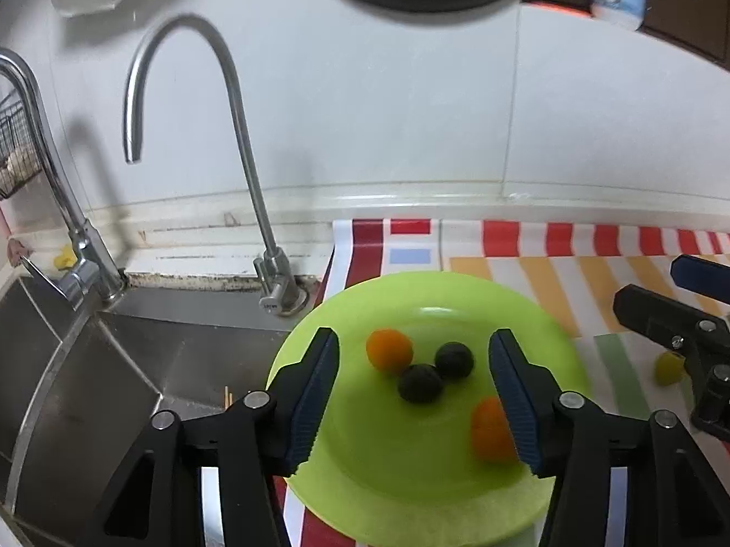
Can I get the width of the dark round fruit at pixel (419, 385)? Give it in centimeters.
2.9 cm.
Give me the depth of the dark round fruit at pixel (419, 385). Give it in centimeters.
20.0 cm.
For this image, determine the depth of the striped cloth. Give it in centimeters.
32.3 cm.
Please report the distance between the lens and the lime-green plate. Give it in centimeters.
16.9 cm.
